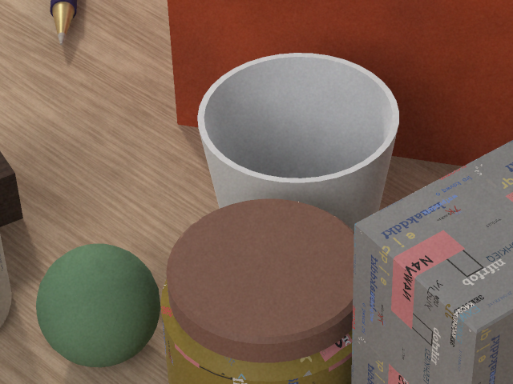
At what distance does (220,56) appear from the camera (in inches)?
32.46

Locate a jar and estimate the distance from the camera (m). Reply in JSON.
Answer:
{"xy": [260, 297], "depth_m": 0.627}

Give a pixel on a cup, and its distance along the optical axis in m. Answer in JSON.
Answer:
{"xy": [300, 134], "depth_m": 0.773}

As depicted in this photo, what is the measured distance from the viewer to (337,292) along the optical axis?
0.628m

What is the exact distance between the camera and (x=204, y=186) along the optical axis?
0.828 m

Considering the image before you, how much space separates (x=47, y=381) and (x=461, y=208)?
25.0 cm

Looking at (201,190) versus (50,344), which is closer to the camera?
(50,344)

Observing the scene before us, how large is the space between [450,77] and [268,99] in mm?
100

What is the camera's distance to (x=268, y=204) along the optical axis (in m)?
0.666

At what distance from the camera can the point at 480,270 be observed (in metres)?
0.545

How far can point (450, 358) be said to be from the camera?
54.7cm

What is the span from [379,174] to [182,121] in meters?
0.183

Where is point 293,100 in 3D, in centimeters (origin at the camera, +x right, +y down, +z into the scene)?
(1.8, -4.4, 76.2)

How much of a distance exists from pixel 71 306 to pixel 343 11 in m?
0.205

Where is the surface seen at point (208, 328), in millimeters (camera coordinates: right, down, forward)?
(-19, 53, 618)

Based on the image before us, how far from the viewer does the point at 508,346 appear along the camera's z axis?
1.781 feet

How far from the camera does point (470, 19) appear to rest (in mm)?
769

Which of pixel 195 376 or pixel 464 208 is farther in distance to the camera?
pixel 195 376
